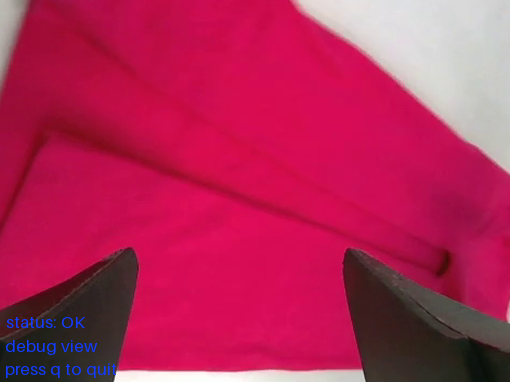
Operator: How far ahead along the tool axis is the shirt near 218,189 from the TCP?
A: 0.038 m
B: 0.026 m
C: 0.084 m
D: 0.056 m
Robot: C
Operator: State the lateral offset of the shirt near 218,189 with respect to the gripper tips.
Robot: 0.009 m left
